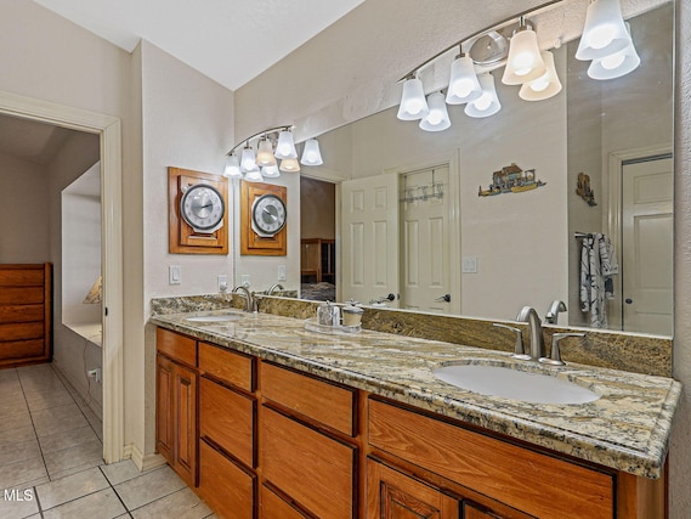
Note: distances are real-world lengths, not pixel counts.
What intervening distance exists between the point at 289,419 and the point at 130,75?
2336mm

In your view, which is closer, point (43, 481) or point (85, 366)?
point (43, 481)

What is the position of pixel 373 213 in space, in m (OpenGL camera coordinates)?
(0.14, 0.23, -1.87)

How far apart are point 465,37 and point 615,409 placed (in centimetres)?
133

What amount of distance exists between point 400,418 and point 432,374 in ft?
0.55

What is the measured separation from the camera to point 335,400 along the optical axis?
1.13 m

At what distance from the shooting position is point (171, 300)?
2316mm

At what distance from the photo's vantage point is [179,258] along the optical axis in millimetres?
2373

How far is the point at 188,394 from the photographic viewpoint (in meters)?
1.89

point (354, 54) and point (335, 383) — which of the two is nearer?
point (335, 383)

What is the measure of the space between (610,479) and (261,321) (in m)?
1.69

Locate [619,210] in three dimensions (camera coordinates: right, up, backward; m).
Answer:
(0.82, 0.15, -1.16)

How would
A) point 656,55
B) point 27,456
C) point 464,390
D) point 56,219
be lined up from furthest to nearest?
point 56,219 > point 27,456 > point 656,55 > point 464,390

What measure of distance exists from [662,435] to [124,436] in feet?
8.68

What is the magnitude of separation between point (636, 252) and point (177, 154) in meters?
2.37

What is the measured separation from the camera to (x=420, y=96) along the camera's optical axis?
157 centimetres

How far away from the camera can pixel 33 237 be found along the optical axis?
4.59 meters

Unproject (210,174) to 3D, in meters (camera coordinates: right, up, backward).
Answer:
(-0.91, 0.57, -2.53)

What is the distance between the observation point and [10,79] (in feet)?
6.46

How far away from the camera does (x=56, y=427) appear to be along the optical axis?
2668mm

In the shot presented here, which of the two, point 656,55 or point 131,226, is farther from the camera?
point 131,226

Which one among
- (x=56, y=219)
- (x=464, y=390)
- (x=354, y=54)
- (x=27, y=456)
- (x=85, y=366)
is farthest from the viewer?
(x=56, y=219)

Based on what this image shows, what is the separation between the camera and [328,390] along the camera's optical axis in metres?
1.15
